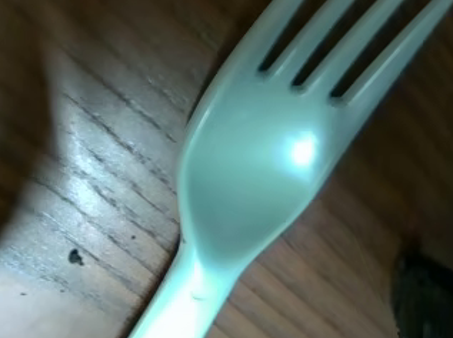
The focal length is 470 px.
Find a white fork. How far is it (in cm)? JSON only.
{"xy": [272, 130], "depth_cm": 7.6}
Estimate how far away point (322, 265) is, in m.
0.10
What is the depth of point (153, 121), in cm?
8.2
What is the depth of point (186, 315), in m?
0.10
